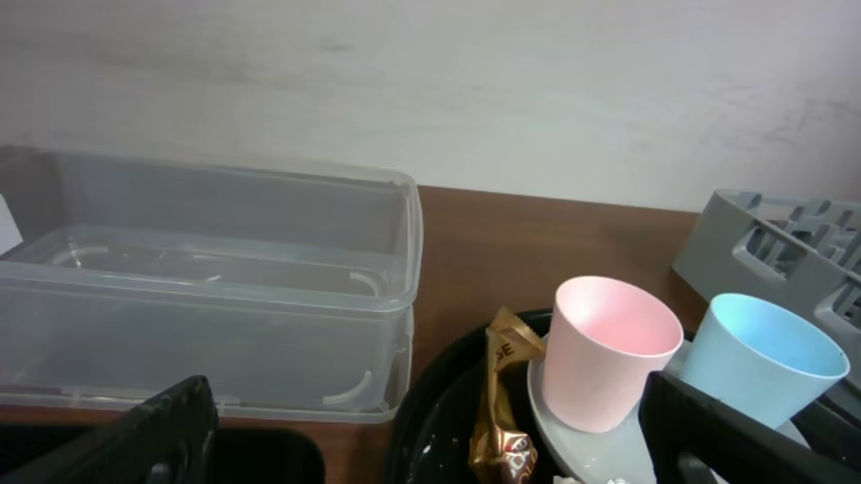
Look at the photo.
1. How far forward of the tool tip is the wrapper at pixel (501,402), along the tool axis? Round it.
5 in
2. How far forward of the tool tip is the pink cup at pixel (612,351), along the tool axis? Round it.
5 in
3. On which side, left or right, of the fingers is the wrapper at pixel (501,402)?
Right
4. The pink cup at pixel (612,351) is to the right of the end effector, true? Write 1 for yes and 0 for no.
1
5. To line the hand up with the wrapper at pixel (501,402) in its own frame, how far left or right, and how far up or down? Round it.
Right by 2 in, down by 6 in
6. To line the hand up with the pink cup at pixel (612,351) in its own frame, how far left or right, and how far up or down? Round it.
Right by 4 in, down by 4 in
